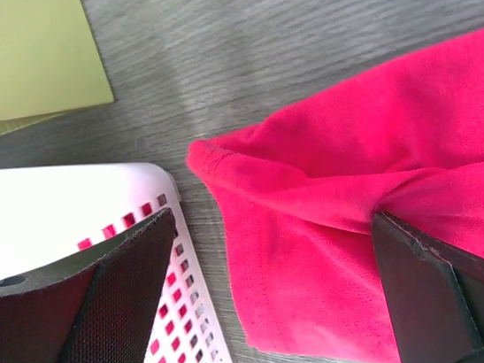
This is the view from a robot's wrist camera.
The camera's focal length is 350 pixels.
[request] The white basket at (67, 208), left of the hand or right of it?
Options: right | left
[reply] left
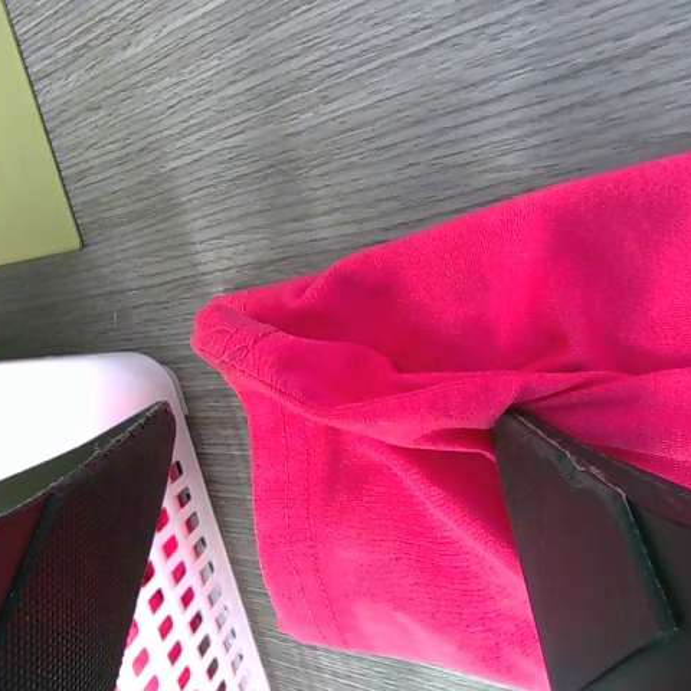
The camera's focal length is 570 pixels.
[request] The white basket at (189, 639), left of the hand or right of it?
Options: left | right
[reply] left
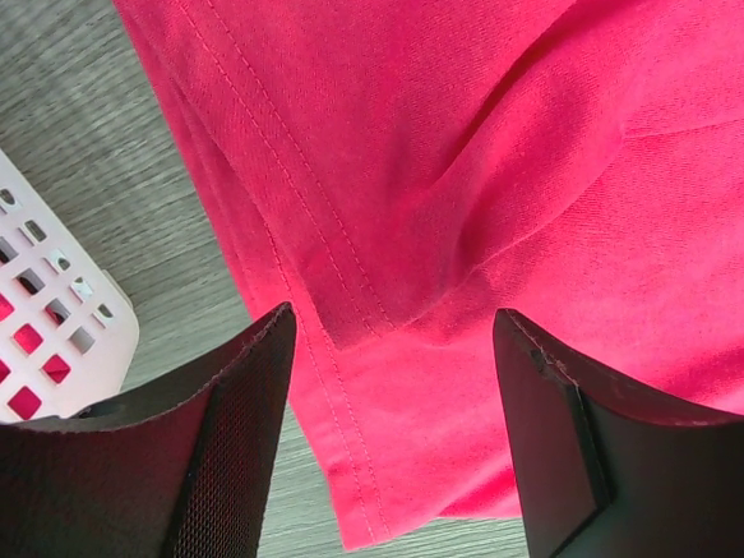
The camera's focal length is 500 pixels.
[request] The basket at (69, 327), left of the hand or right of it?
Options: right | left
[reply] left
